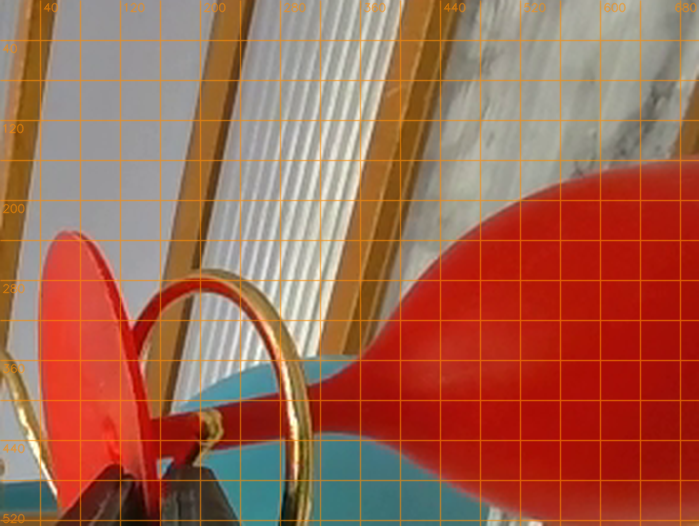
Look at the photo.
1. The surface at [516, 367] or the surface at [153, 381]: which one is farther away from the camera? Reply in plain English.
I think the surface at [153, 381].
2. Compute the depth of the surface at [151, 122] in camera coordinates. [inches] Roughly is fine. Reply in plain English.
Depth: 23 inches.
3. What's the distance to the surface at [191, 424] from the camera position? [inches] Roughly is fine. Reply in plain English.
It's about 6 inches away.
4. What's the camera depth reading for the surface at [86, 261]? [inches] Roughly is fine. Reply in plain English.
Roughly 6 inches.
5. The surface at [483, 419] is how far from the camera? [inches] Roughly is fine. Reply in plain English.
The surface at [483, 419] sits about 7 inches away.
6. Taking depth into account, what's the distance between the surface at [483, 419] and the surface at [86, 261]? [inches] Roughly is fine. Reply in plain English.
Around 3 inches, point to point.
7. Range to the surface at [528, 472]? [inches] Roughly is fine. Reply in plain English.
Roughly 7 inches.
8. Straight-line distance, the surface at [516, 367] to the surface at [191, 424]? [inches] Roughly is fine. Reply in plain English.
My estimate is 2 inches.
